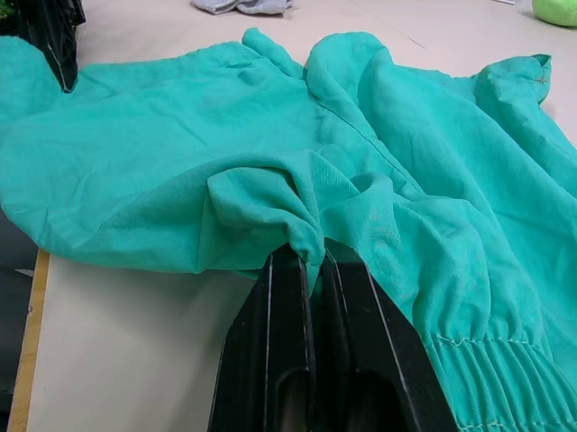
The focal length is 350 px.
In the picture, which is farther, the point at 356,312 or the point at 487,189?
the point at 487,189

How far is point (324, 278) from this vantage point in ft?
0.245

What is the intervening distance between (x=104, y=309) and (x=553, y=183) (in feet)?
0.742

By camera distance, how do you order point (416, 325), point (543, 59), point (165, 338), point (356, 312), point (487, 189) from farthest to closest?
point (543, 59)
point (487, 189)
point (165, 338)
point (416, 325)
point (356, 312)

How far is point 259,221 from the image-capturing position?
3.44 inches

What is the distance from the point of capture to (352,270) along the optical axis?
0.240ft

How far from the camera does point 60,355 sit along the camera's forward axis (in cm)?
13.0

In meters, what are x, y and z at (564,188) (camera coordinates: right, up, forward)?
(0.152, 0.012, 0.197)

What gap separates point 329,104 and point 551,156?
14.0 cm

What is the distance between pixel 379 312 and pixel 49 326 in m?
0.131

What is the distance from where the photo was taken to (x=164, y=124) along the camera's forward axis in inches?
8.61

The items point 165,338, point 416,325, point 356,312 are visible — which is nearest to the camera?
point 356,312

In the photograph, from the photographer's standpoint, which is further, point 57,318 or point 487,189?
point 487,189

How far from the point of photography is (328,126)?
22.7cm

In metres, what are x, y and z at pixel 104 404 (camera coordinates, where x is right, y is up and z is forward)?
(-0.064, -0.067, 0.121)

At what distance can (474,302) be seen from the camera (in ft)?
0.340

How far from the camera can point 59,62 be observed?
241 mm

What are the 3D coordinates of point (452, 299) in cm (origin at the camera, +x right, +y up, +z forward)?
(4.6, -2.6, 10.1)

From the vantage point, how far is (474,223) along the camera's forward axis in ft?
0.473

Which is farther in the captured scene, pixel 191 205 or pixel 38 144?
pixel 38 144

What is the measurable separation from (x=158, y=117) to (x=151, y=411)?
6.57 inches

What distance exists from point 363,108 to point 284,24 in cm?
23.2

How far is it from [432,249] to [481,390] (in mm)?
42
